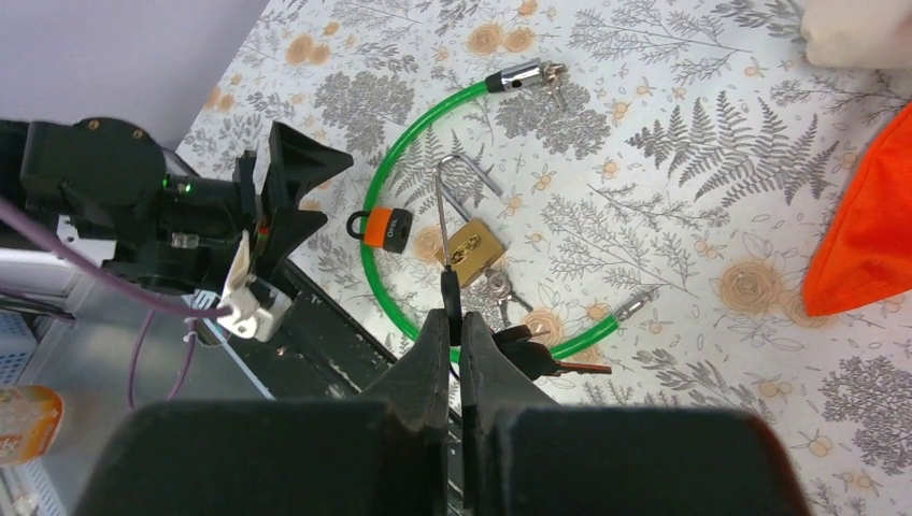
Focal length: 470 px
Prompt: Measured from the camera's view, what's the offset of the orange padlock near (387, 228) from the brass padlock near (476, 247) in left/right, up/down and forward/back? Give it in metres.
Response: 0.091m left, 0.021m up, 0.035m forward.

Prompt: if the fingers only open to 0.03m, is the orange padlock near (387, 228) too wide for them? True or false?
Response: True.

